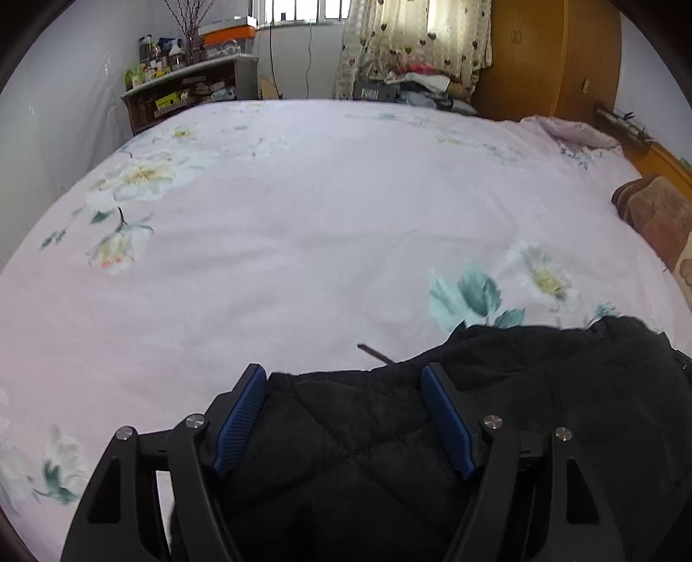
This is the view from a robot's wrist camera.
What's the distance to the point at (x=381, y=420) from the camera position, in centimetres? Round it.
The camera sees the point at (x=381, y=420) at a depth of 10 cm.

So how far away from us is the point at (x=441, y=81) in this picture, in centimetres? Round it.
The camera is separated from the point at (x=441, y=81) by 104 cm.

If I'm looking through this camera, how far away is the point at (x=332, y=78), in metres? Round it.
Looking through the camera, the point at (x=332, y=78) is about 1.25 m away.

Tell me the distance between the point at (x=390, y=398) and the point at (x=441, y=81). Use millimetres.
A straight line from the point at (x=390, y=398) to the point at (x=441, y=81) would be 1635 mm long.

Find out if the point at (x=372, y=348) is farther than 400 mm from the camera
No.

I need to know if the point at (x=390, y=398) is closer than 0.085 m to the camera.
No.

